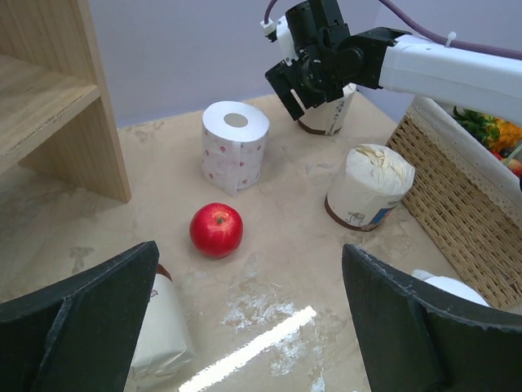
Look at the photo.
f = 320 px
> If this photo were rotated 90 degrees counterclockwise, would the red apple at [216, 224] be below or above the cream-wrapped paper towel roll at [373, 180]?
below
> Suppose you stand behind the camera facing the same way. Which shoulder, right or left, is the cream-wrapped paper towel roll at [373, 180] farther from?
left
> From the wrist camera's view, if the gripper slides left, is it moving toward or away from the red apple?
toward
